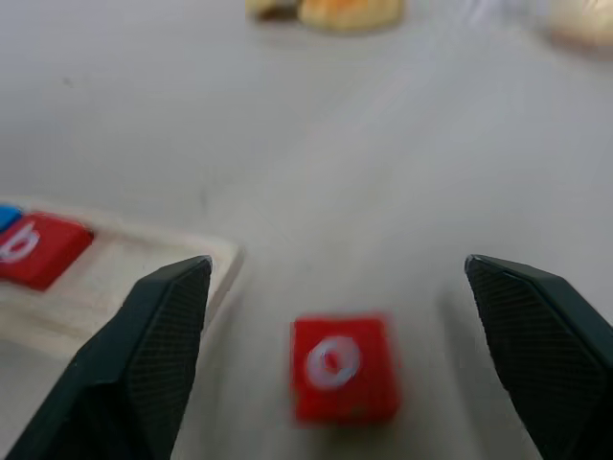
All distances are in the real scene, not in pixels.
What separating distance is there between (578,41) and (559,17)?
0.069 feet

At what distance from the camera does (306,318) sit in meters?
0.123

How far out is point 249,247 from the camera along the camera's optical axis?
0.517ft

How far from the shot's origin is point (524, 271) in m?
0.081

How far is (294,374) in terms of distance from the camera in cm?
10.9

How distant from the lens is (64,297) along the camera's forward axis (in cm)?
14.4

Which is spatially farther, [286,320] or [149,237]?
[149,237]

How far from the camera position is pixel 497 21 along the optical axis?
1.029 feet

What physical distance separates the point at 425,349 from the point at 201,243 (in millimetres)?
97

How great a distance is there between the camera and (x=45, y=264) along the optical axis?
14.6cm

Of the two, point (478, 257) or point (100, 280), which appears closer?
point (478, 257)

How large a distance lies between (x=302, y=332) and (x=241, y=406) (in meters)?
0.028

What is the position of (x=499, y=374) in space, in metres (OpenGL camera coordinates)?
(0.046, -0.034, -0.087)

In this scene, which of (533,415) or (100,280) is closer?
(533,415)

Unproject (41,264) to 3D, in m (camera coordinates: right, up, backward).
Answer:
(-0.101, -0.014, -0.145)

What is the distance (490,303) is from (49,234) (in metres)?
0.167

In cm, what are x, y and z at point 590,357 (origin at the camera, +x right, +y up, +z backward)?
(4.7, -2.1, -6.0)

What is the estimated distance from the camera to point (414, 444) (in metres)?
0.101

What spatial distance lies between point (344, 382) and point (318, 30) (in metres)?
0.307

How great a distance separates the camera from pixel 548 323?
0.070m

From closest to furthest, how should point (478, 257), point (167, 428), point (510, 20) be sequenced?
point (167, 428), point (478, 257), point (510, 20)

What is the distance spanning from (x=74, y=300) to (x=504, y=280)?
0.478 feet

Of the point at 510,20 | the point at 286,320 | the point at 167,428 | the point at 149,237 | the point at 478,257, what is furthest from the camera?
the point at 510,20
